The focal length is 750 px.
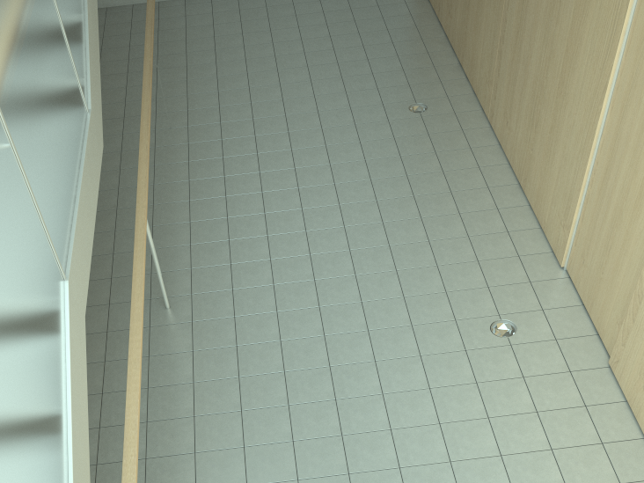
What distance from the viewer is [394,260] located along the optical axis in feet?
20.4

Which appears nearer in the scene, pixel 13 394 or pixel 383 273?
pixel 13 394

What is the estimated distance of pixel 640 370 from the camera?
4.71m

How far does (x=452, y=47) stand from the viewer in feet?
29.9

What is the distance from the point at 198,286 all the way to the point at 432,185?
2.30 meters

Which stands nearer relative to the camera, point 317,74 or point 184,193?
point 184,193

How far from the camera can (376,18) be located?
32.3ft

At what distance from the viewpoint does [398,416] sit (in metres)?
4.88

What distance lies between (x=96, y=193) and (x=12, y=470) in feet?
7.68

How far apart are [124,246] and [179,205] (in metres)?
0.69

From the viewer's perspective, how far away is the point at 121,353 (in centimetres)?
550

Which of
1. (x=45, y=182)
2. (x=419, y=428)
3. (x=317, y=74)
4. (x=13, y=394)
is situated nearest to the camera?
(x=13, y=394)

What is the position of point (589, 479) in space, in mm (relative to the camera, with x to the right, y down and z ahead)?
(1636, 1391, 4390)

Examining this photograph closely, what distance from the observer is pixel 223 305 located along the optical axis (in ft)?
19.3

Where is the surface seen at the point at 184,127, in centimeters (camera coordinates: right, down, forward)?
(-136, -106, 811)

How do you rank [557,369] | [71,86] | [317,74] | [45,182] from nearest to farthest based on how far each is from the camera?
[45,182], [71,86], [557,369], [317,74]

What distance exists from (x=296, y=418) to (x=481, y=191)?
2971 millimetres

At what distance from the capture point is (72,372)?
324 centimetres

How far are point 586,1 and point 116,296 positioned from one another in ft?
12.5

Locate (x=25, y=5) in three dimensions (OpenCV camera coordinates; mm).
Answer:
(-1308, -981, 3770)

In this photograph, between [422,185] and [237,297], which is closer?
[237,297]

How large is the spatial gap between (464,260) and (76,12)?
3157 mm

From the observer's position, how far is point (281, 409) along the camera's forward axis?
498 cm
